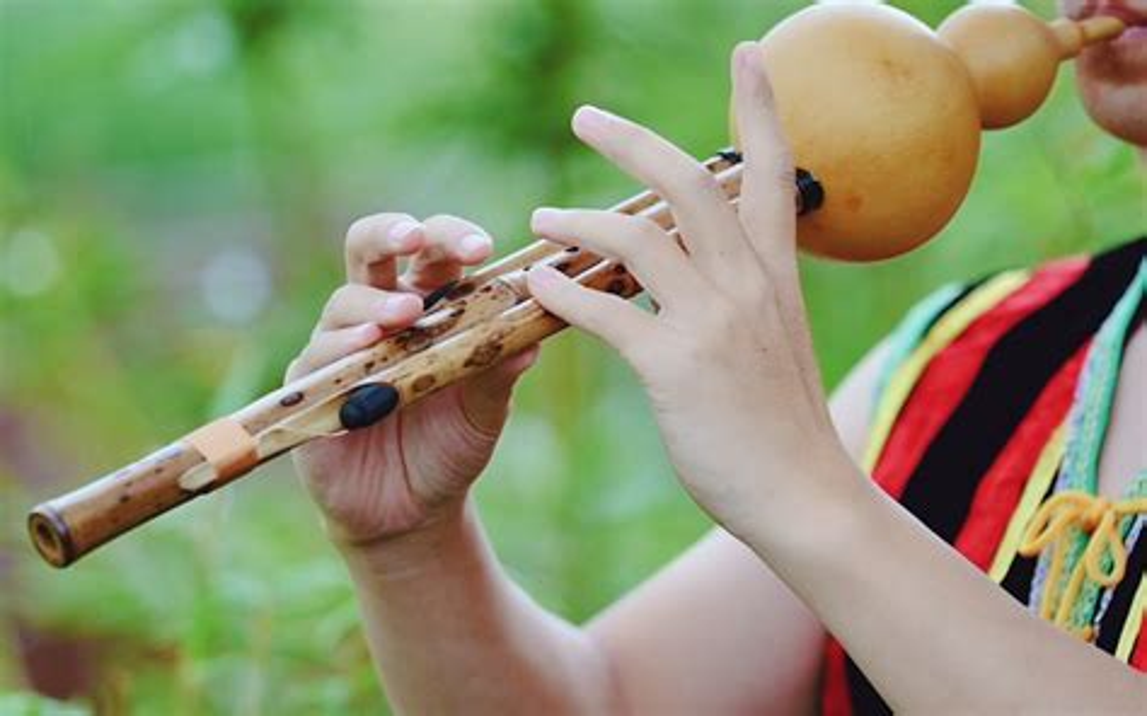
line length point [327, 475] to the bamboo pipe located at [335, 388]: 6.7 inches
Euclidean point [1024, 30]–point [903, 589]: 11.1 inches
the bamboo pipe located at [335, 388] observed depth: 40.6 inches
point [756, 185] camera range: 41.0 inches
